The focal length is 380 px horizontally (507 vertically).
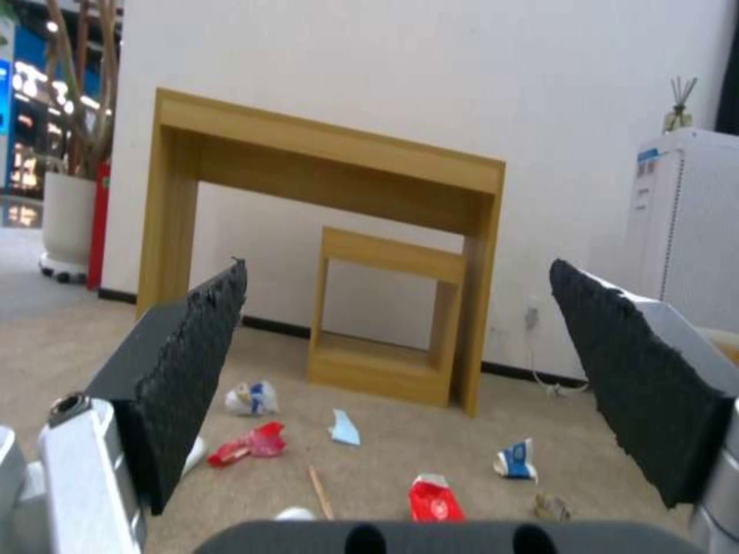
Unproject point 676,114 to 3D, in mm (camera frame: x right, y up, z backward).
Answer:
(1346, 538, -1606)

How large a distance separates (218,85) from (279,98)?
12.67 inches

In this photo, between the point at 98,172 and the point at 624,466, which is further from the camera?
the point at 98,172

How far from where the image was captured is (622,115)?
2035 millimetres

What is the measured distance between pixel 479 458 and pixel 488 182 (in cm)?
75.3

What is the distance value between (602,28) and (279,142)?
1837 millimetres

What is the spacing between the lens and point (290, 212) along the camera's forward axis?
2.011 metres

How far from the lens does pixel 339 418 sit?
1.138 m

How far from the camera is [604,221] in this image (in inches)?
81.33

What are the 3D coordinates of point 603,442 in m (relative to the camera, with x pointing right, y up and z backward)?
(0.933, -0.495, -1.462)

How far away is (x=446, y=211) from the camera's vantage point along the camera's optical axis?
1.730 meters

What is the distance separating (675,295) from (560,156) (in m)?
0.795

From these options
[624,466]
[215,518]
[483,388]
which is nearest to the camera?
[215,518]

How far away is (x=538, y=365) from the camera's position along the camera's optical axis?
209.6 centimetres

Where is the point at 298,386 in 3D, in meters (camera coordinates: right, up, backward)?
(-0.270, -0.310, -1.401)

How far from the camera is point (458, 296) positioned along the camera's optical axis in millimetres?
1450

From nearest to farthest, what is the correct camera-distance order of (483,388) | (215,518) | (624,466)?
(215,518) → (624,466) → (483,388)

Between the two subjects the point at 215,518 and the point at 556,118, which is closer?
the point at 215,518

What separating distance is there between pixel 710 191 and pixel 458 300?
1083 mm

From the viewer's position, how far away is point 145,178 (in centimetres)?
194.8

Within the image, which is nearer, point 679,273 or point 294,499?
point 294,499

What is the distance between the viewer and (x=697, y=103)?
205.1 cm

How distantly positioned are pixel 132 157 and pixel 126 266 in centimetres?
43.5
